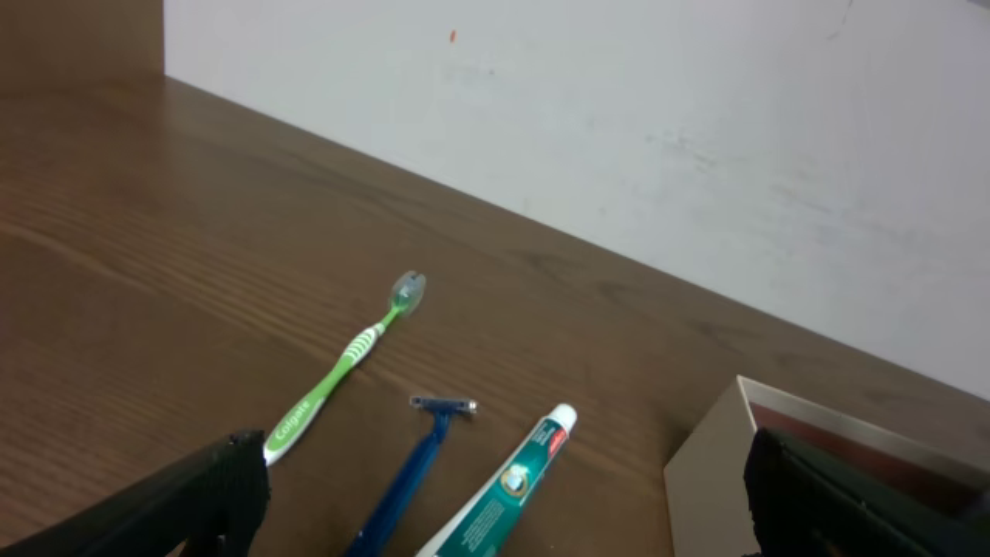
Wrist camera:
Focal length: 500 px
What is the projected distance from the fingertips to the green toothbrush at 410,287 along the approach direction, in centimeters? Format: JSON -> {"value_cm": 28.3}
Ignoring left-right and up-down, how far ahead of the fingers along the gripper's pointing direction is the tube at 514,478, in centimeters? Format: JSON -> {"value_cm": 13.0}
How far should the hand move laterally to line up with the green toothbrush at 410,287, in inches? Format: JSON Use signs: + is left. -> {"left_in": 2.7}
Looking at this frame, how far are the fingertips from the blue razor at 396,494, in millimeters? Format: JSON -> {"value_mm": 192}
